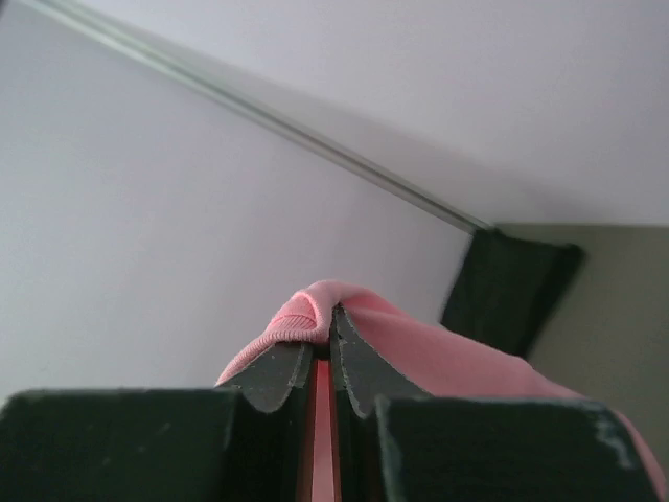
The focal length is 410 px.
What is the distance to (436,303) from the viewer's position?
2.815 feet

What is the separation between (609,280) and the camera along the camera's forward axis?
512 millimetres

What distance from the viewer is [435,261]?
0.848 metres

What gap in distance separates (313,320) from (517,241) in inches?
25.16

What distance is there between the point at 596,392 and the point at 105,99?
842 millimetres

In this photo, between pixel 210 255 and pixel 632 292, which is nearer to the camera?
pixel 632 292

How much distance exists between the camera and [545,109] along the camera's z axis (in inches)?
14.52

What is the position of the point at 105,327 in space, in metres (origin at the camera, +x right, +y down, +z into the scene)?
(-0.412, 0.132, 0.729)

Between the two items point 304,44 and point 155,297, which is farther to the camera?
point 155,297

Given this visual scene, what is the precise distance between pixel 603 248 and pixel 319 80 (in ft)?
1.433

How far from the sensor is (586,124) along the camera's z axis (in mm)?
364

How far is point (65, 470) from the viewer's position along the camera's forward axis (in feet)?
0.097

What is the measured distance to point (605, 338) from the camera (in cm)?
48.3

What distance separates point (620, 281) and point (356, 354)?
0.531 m

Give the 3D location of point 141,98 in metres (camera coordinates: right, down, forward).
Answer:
(-0.333, -0.269, 0.702)

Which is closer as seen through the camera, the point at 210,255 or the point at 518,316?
the point at 518,316

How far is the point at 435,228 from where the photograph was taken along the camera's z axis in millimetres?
840

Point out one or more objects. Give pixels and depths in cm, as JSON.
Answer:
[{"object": "black t-shirt", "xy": [510, 293], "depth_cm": 63.8}]
